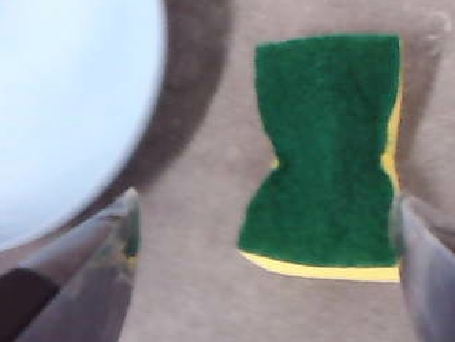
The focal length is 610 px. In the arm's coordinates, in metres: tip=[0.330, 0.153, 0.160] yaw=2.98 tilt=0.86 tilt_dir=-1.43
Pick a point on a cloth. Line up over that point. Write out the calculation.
Cloth: pixel (327, 152)
Going straight down, the gripper lands at: (379, 299)
Error right in the image ~ -0.012 m
Error up in the image ~ 0.055 m
Image right, in the arm's axes = (cos(yaw), sin(yaw)) = (cos(2.98), sin(2.98)) = (-0.987, 0.161)
Image up, in the arm's axes = (-sin(yaw), cos(yaw)) = (-0.161, -0.987)
Move = error right * image right + error up * image up = -0.012 * (-0.987, 0.161) + 0.055 * (-0.161, -0.987) = (0.003, -0.056) m
Goal = tip + move = (0.330, 0.153) + (0.003, -0.056) = (0.333, 0.097) m
Distance to move = sqrt(0.003**2 + (-0.056)**2) = 0.056 m
Already lined up (within 0.02 m)? 0.056 >= 0.02, so no
